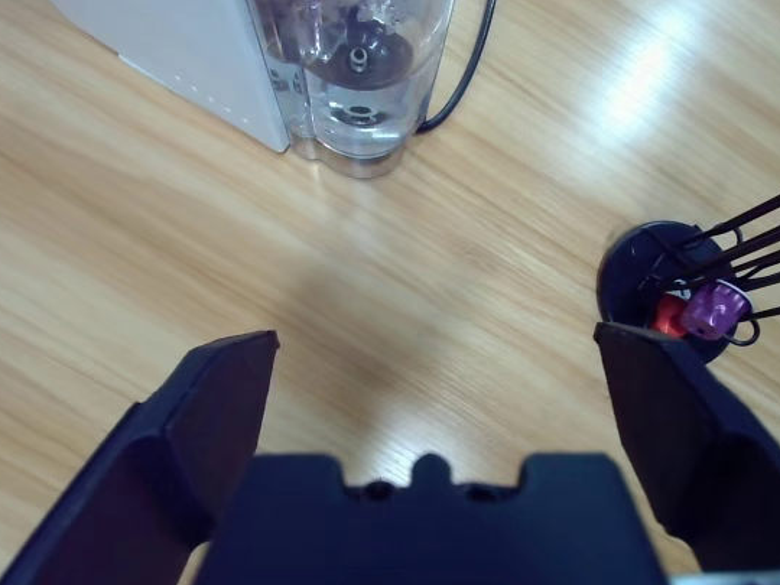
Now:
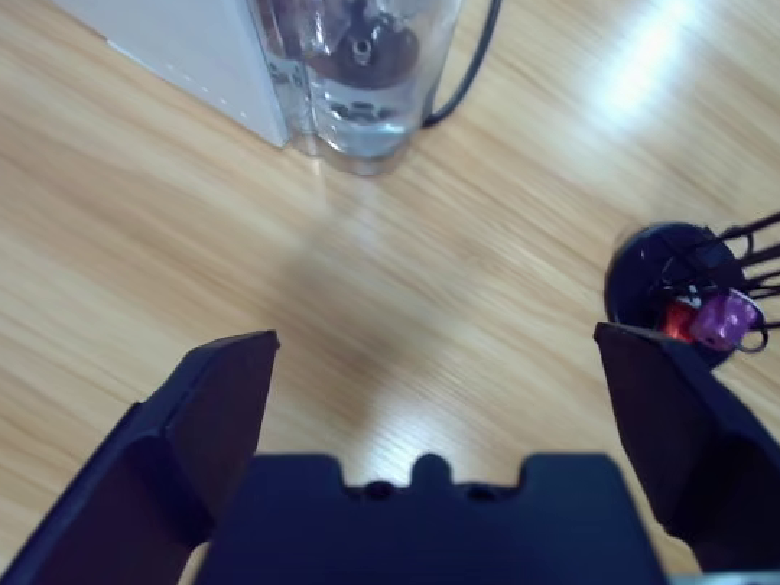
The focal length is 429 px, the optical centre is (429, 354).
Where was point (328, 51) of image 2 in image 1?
[326, 59]
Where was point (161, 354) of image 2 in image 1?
[164, 352]
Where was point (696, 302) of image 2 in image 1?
[686, 295]
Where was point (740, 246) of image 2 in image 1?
[727, 241]
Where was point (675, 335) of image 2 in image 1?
[666, 329]
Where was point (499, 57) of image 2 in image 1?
[492, 67]
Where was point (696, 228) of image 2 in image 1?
[686, 226]
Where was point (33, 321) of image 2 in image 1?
[42, 320]
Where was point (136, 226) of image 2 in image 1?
[143, 229]
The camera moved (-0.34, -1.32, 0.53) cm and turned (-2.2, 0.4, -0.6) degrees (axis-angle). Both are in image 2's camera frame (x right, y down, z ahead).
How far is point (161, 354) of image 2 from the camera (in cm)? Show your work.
Same point in image 1: (164, 352)
Lens distortion: small
With the camera's turn undone = (164, 352) rotated by (2.2, -0.4, 0.6) degrees = (160, 333)
Shift in y = 333 - 354 = -21 px
Pixels from centre = 333 - 354 = -21 px
Depth = (focal length * move down - pixels from centre * move ahead) / shift = (429 * (-1.32) - (-21) * 0.53) / (-21) = (-566.28 - (-11.13)) / (-21) = -555.15 / (-21) = 26.4 cm
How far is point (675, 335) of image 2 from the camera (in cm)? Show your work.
Same point in image 1: (666, 329)
Lens distortion: small
With the camera's turn undone = (666, 329) rotated by (2.2, -0.4, 0.6) degrees = (663, 315)
Shift in y = 315 - 335 = -20 px
Pixels from centre = 315 - 354 = -39 px
Depth = (focal length * move down - pixels from centre * move ahead) / shift = (429 * (-1.32) - (-39) * 0.53) / (-20) = (-566.28 - (-20.67)) / (-20) = -545.61 / (-20) = 27.3 cm
